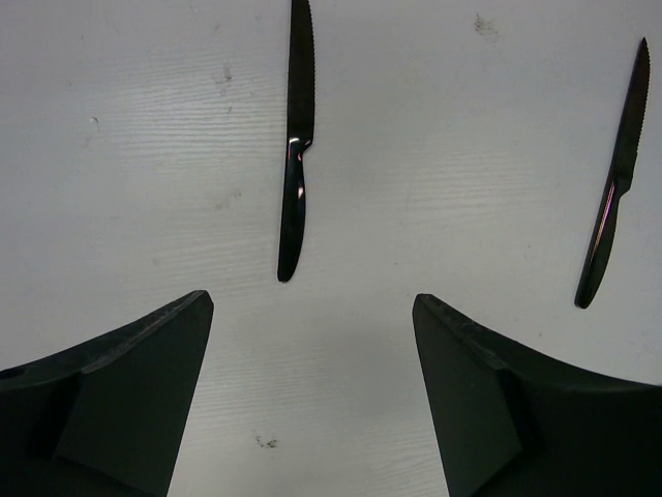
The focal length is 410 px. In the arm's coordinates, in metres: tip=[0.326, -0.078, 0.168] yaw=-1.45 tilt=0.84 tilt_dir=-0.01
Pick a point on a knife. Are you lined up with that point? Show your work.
Knife: pixel (302, 47)
Where the gripper would land if lowered vertically: (290, 268)
Gap right in the picture ~ 0.008 m
Gap up in the picture ~ 0.155 m
Picture right, in the arm's axes = (cos(yaw), sin(yaw)) = (cos(-1.45), sin(-1.45)) = (0.121, -0.993)
Picture up, in the arm's axes = (-sin(yaw), cos(yaw)) = (0.993, 0.121)
Move = gap right * picture right + gap up * picture up = 0.008 * (0.121, -0.993) + 0.155 * (0.993, 0.121) = (0.155, 0.011) m
Goal = tip + move = (0.326, -0.078) + (0.155, 0.011) = (0.481, -0.067) m
Distance to move = sqrt(0.155**2 + 0.011**2) = 0.155 m
Lined up (within 0.02 m)? 0.155 >= 0.02, so no
